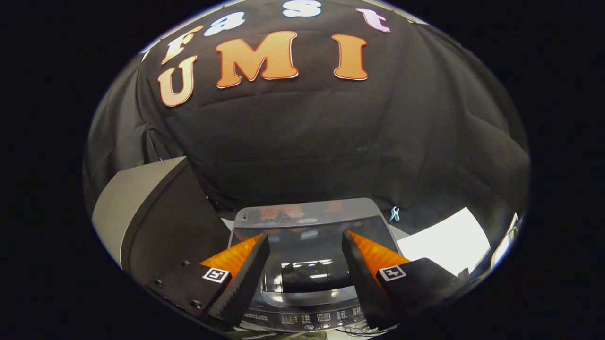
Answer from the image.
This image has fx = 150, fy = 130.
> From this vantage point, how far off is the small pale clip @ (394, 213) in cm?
About 104.6 cm.
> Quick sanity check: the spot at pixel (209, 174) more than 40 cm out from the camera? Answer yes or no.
Yes.
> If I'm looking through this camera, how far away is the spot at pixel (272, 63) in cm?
About 49.1 cm.
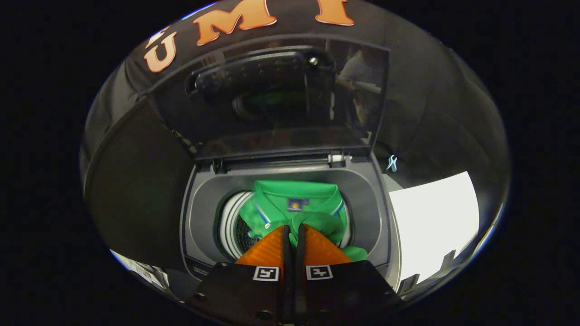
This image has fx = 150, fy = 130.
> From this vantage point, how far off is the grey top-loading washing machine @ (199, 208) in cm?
About 24.0 cm.
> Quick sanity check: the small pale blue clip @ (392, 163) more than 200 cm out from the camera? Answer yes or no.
No.
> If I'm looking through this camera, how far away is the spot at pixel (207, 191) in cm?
About 26.3 cm.
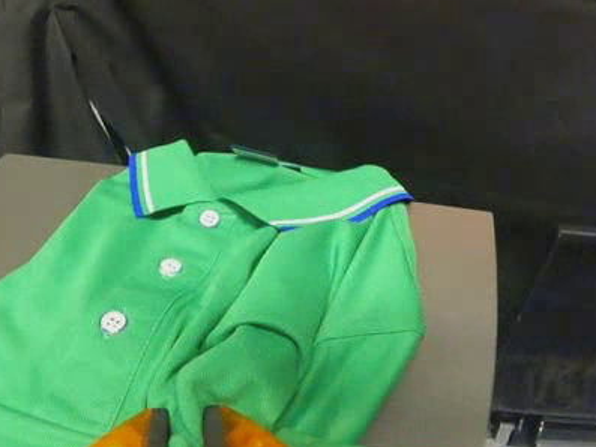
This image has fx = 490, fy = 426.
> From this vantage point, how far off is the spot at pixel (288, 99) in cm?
About 87.5 cm.
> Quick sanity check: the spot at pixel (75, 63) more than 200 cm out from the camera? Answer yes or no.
No.
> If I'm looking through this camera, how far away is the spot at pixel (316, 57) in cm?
About 79.9 cm.
